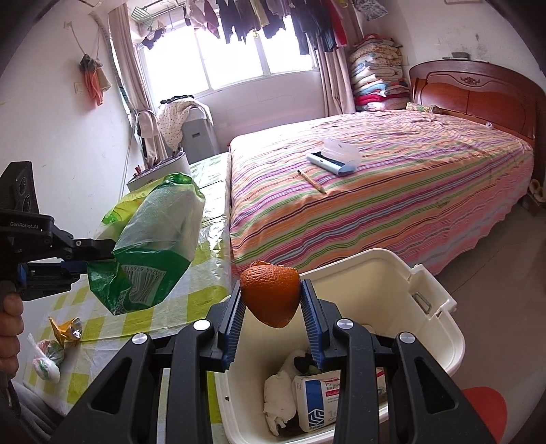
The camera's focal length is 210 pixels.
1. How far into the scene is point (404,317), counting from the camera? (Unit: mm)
200mm.
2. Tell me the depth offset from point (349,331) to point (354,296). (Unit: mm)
183mm.
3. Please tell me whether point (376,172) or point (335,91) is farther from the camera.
Point (335,91).
